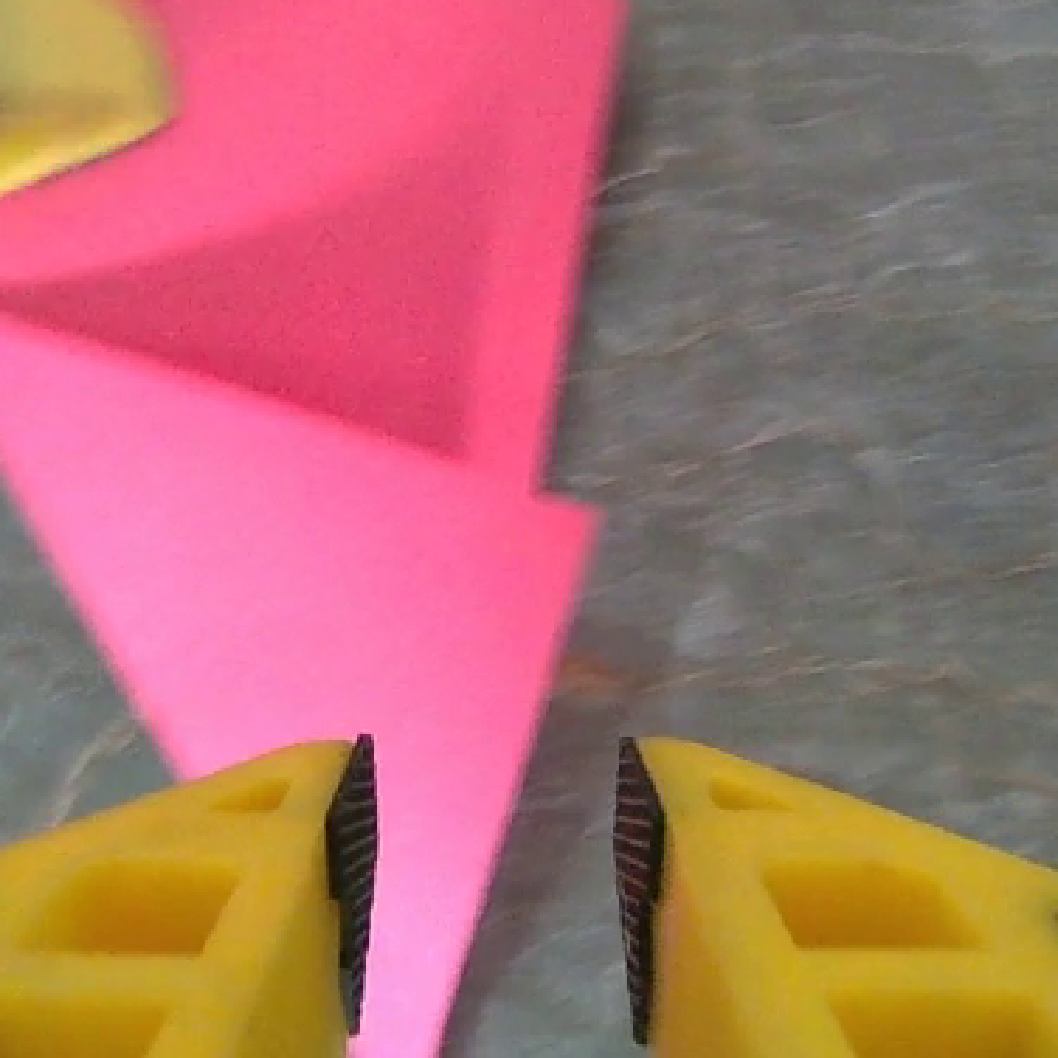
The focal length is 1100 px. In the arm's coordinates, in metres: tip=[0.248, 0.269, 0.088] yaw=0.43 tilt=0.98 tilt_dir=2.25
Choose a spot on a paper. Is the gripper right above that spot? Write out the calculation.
Paper: pixel (249, 358)
Spot straight below the gripper: (680, 855)
Error right in the picture ~ -0.046 m
Error up in the picture ~ 0.062 m
Picture right, in the arm's axes = (cos(yaw), sin(yaw)) = (cos(0.43), sin(0.43)) = (0.909, 0.417)
Picture up, in the arm's axes = (-sin(yaw), cos(yaw)) = (-0.417, 0.909)
Move = error right * picture right + error up * picture up = -0.046 * (0.909, 0.417) + 0.062 * (-0.417, 0.909) = (-0.068, 0.037) m
New position = tip + move = (0.248, 0.269) + (-0.068, 0.037) = (0.180, 0.306) m
Distance to move = sqrt((-0.068)**2 + 0.037**2) = 0.077 m
Lined up (within 0.02 m)? 0.077 >= 0.02, so no
